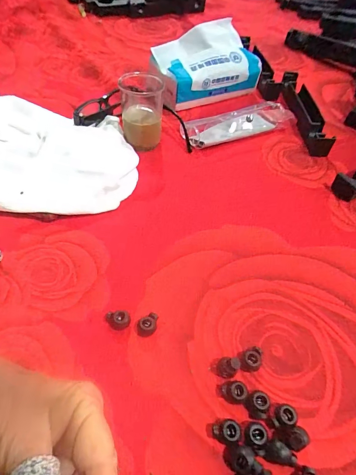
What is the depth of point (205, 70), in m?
0.440
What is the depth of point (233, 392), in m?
0.223
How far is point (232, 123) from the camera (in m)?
0.428
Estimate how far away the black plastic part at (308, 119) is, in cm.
46.7
